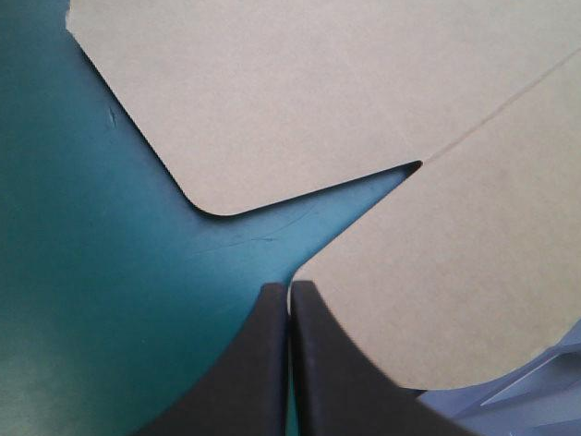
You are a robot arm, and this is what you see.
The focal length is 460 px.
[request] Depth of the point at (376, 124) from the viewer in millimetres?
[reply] Approximately 219 mm
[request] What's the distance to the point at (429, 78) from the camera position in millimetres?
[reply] Approximately 227 mm
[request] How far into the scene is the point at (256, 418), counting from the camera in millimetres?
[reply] Approximately 64 mm
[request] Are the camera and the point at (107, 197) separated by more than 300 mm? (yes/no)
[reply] No
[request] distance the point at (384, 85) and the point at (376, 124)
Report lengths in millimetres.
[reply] Approximately 21 mm
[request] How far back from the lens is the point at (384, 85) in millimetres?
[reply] Approximately 223 mm
